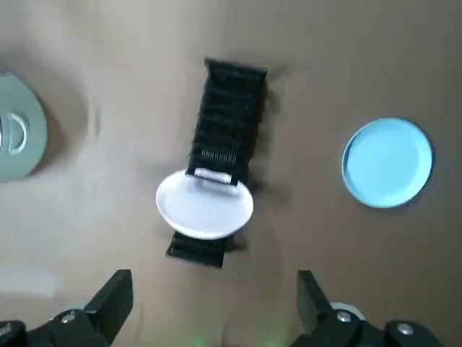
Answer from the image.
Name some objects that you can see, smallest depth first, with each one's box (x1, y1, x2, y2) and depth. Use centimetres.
1. white plate: [156, 170, 253, 239], 53.8 cm
2. black dish rack: [167, 59, 267, 267], 56.5 cm
3. white plate: [342, 118, 432, 208], 59.5 cm

